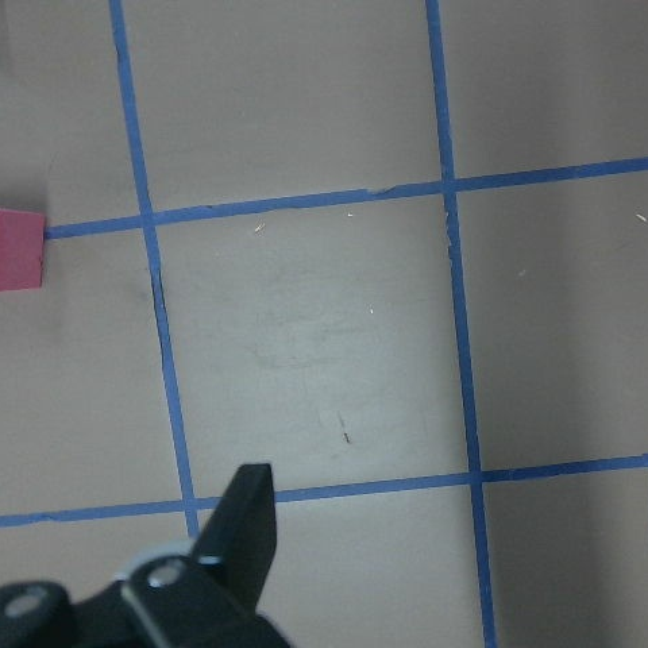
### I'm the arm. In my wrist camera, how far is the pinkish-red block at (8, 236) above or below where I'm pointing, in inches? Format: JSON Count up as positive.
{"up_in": 1.4}

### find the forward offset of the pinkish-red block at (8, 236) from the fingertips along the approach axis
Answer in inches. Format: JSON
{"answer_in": 12.2}

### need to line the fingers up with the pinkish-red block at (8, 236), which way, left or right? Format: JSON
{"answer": "left"}

